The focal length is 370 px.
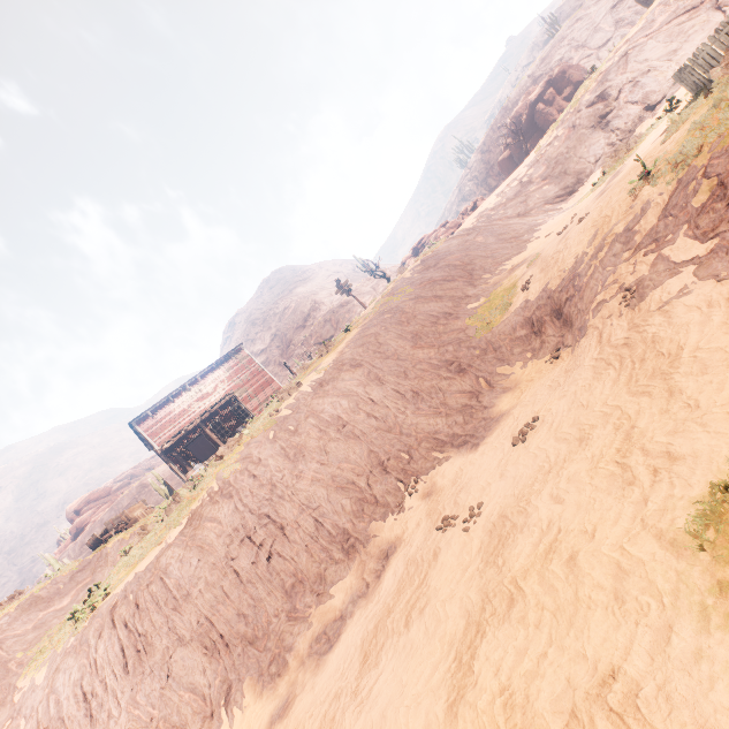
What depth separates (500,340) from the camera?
12499 millimetres

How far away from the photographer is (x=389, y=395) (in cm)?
1334

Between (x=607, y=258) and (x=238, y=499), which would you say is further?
(x=238, y=499)

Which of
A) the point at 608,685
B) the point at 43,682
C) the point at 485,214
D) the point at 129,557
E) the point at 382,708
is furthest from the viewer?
the point at 485,214

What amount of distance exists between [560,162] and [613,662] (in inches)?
1243

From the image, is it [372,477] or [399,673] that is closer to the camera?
[399,673]

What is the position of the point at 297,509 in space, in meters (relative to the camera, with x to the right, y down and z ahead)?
(-2.06, 4.46, 11.35)

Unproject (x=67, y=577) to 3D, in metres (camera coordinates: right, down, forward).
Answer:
(-13.86, 9.93, 17.18)

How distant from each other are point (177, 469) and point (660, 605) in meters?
28.8

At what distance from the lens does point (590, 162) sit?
2424 cm

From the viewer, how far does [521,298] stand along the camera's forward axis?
12467 millimetres

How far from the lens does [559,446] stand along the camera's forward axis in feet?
20.3

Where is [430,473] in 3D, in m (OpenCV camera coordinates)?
(1.85, 3.08, 10.39)

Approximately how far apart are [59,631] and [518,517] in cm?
1689

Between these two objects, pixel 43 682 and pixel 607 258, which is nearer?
pixel 607 258

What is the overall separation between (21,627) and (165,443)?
37.6ft

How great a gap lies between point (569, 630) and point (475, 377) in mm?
9439

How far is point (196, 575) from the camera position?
34.8 ft

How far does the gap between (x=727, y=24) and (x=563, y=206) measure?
17.0 meters

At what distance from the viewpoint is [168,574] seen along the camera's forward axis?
35.3ft

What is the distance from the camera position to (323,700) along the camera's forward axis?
20.3 ft

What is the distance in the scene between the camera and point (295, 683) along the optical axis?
761 centimetres

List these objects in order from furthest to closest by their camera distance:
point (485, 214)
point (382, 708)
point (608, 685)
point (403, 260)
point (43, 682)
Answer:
point (403, 260) > point (485, 214) > point (43, 682) > point (382, 708) > point (608, 685)
